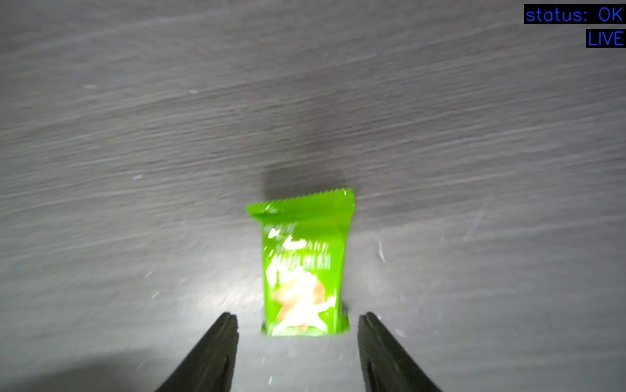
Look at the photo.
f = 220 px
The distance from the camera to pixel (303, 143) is 0.117 m.
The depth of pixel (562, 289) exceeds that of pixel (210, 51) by 0.021 m.
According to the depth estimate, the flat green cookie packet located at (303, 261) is 0.116 m from the camera.
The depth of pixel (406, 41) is 0.104 m.
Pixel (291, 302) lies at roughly 0.123 m from the camera.
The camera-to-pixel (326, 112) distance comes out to 0.113 m.
